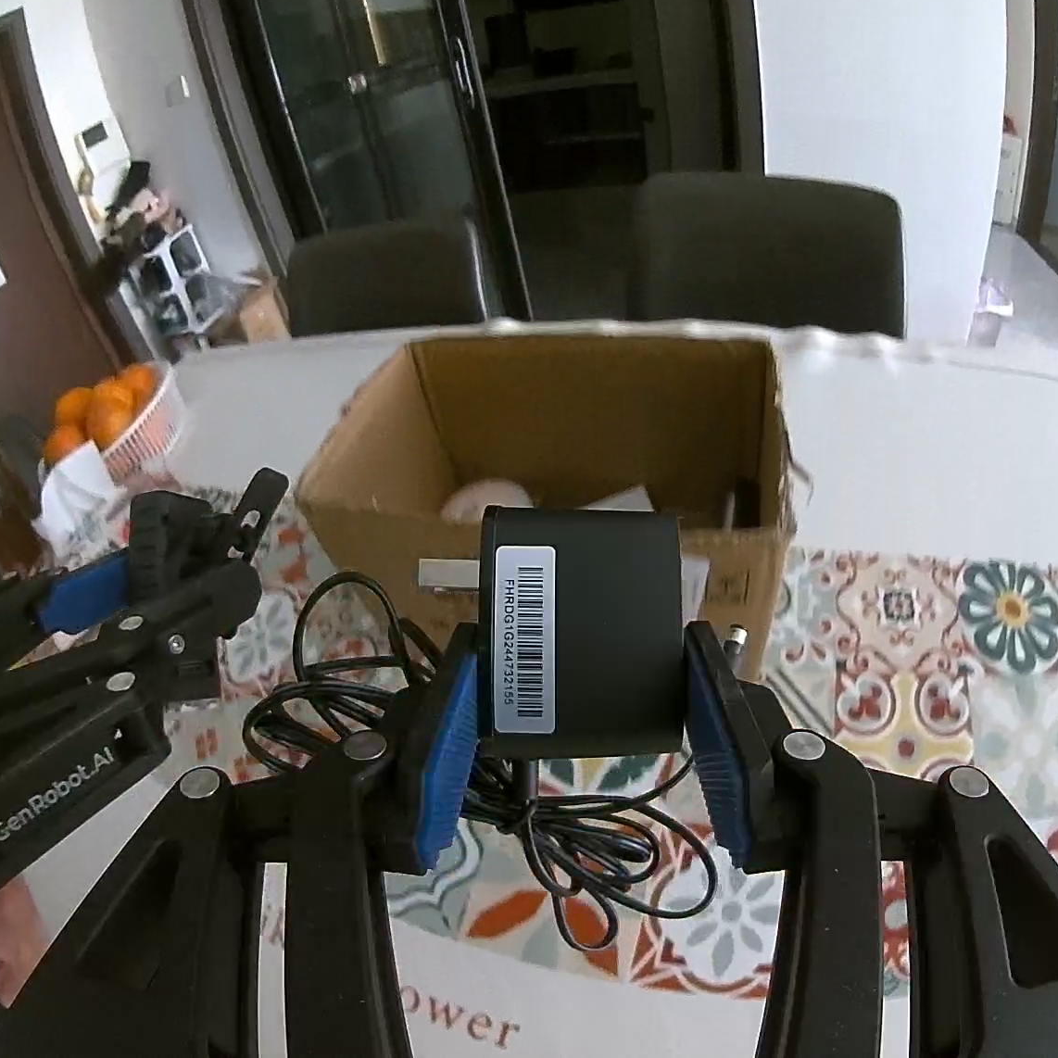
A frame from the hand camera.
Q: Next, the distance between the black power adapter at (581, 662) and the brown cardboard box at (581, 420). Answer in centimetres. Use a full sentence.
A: The vector from the black power adapter at (581, 662) to the brown cardboard box at (581, 420) has a length of 28 centimetres.
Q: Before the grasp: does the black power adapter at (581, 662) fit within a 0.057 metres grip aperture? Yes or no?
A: Yes.
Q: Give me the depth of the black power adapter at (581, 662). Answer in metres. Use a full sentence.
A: The black power adapter at (581, 662) has a depth from the camera of 0.11 metres.
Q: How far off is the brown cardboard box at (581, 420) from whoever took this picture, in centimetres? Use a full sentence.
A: The z-distance from the camera to the brown cardboard box at (581, 420) is 37 centimetres.
